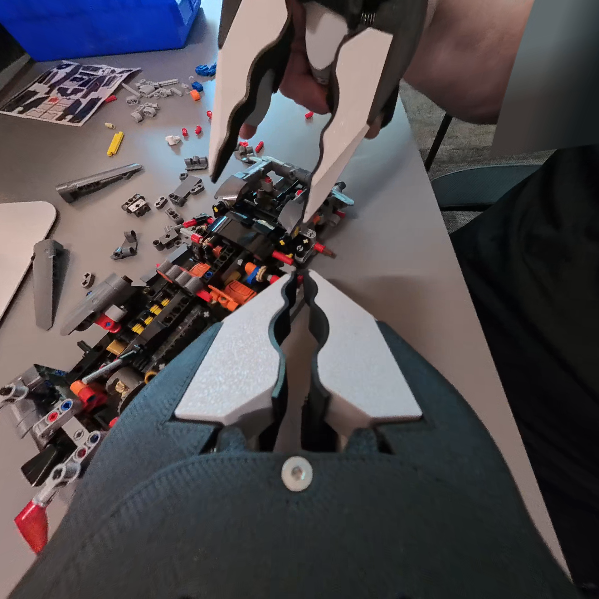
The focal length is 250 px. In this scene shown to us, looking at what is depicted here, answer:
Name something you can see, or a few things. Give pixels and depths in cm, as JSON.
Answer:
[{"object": "blue bin", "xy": [97, 26], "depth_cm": 39.2}, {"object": "table", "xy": [389, 291], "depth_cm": 20.3}]

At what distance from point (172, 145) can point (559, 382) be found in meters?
0.429

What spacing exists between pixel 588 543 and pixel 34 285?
0.544m

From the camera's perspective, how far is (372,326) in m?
0.093

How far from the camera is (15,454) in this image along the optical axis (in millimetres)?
167

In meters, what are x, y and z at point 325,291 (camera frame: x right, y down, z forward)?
(0.012, -0.003, 0.113)

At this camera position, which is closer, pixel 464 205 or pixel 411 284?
pixel 411 284

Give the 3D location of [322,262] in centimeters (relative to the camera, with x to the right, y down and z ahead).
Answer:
(2.0, -3.2, 21.8)

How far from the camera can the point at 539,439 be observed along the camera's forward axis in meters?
0.194

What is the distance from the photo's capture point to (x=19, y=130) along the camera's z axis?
342mm

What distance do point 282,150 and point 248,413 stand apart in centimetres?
30.0

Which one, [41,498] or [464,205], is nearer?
[41,498]

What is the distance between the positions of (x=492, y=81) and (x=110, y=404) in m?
0.416

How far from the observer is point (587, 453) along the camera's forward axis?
0.555 feet

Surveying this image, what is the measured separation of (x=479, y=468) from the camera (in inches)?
2.11

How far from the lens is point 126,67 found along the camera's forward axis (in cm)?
40.3

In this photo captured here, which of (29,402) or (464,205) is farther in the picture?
(464,205)

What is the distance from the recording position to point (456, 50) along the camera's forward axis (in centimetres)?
21.7
